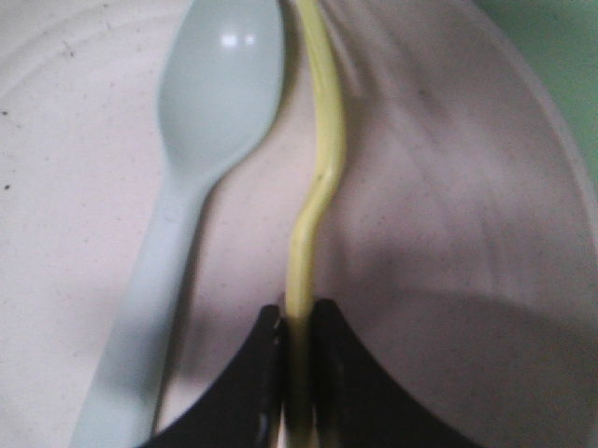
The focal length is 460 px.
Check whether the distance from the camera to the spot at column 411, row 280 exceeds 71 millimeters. Yes.
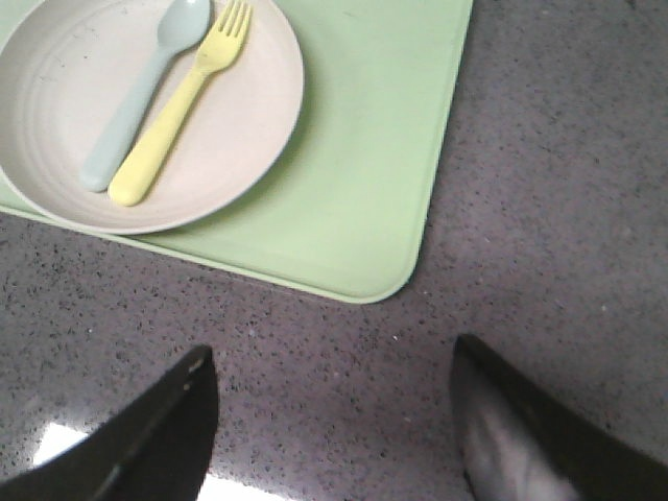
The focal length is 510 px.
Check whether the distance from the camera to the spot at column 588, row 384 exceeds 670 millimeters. No.
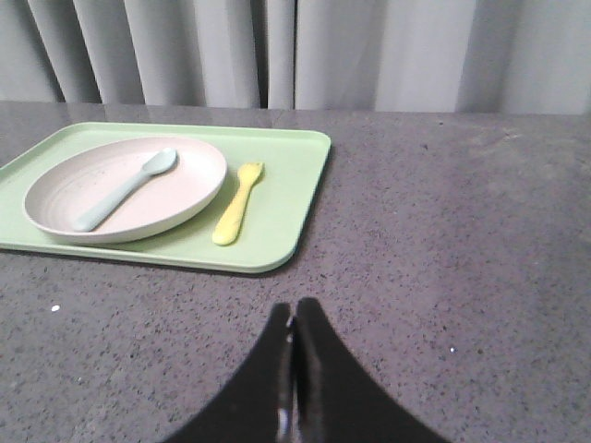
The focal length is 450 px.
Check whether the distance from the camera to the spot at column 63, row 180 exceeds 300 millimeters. Yes.
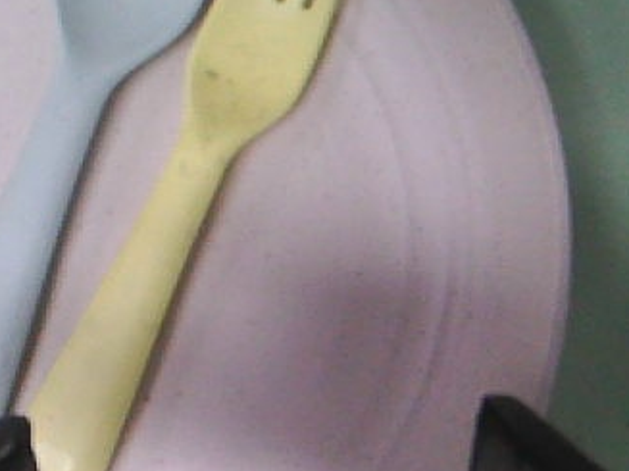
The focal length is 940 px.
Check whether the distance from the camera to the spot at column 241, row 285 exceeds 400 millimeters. No.
